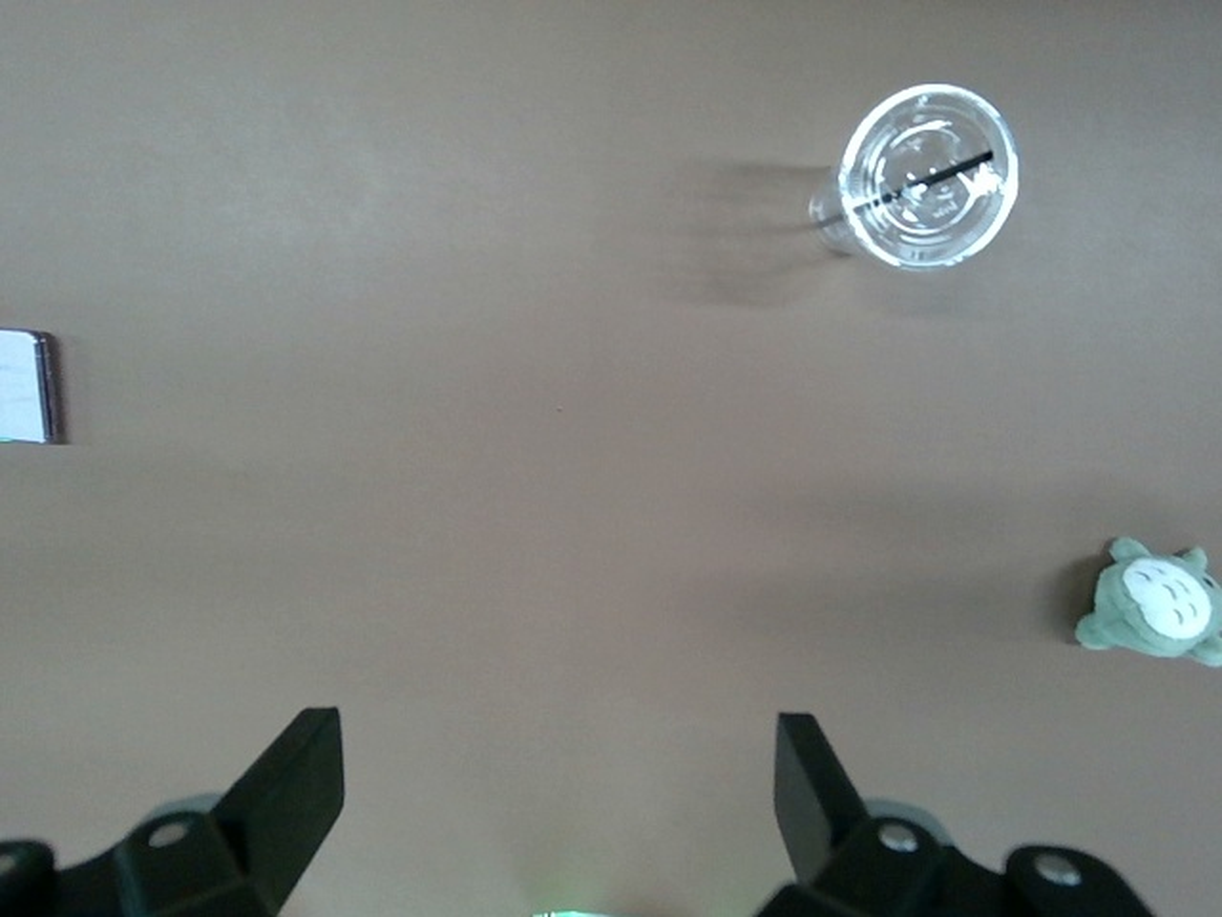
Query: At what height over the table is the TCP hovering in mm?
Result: 423
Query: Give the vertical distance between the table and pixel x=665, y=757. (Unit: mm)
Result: 0
